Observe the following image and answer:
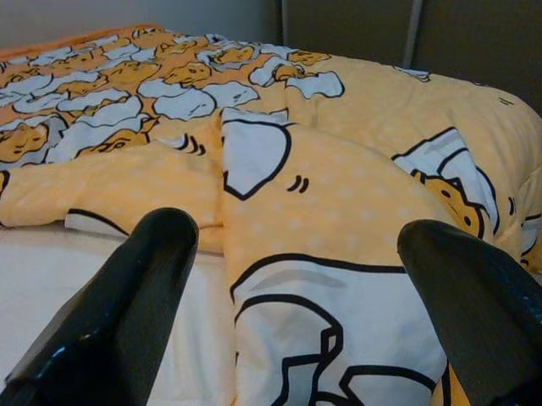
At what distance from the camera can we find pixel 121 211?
33.2 cm

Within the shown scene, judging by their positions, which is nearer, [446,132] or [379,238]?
[379,238]

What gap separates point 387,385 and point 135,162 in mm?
317

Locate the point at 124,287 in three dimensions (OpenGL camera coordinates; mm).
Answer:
(-28, -16, -65)

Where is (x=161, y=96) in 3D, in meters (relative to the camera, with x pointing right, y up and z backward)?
(-0.211, 0.200, -0.640)

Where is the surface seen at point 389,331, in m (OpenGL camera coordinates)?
(0.081, -0.088, -0.238)

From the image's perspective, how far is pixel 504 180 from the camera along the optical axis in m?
0.440

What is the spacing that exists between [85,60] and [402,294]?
0.957 meters

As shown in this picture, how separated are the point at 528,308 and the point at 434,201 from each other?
25.2 cm

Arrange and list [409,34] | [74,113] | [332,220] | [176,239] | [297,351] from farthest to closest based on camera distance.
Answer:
[409,34], [74,113], [332,220], [297,351], [176,239]

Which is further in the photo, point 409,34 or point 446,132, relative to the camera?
point 409,34

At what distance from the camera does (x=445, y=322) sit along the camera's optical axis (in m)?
0.085

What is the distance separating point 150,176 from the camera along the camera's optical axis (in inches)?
13.89

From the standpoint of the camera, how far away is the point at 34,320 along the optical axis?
0.283m

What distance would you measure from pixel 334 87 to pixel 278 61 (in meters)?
0.193

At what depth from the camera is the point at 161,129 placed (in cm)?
53.1

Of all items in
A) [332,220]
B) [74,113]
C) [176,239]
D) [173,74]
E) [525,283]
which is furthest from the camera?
[173,74]

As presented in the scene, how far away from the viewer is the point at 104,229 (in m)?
0.339

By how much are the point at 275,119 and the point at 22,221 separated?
28.9 centimetres

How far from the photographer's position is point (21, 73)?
0.826 meters

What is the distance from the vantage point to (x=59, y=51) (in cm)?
95.8

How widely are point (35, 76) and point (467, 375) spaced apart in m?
1.000

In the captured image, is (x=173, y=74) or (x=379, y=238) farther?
(x=173, y=74)
